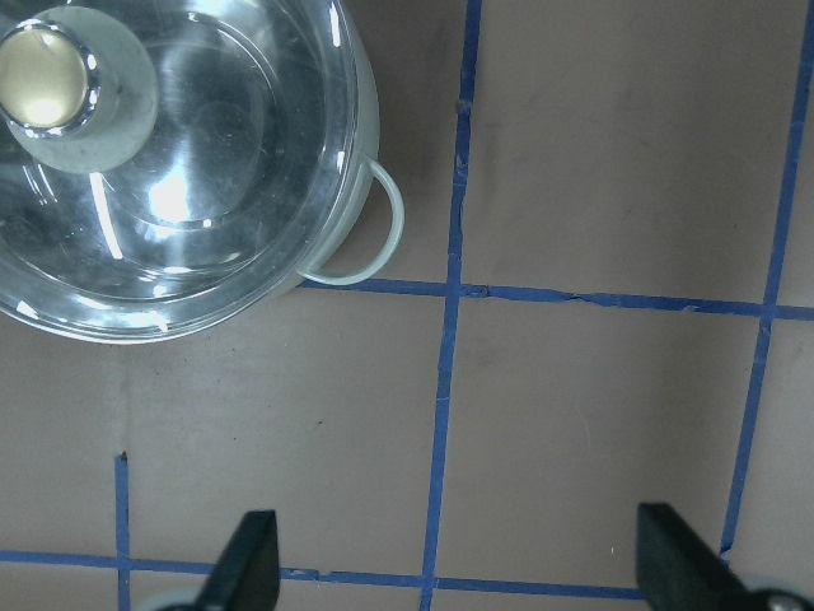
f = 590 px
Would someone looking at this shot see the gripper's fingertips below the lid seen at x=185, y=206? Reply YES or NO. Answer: YES
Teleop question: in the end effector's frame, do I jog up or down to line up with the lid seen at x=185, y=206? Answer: up
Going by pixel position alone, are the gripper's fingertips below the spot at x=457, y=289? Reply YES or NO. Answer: YES
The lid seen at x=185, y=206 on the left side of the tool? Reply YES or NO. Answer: YES
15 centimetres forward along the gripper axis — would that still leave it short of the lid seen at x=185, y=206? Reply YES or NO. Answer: YES
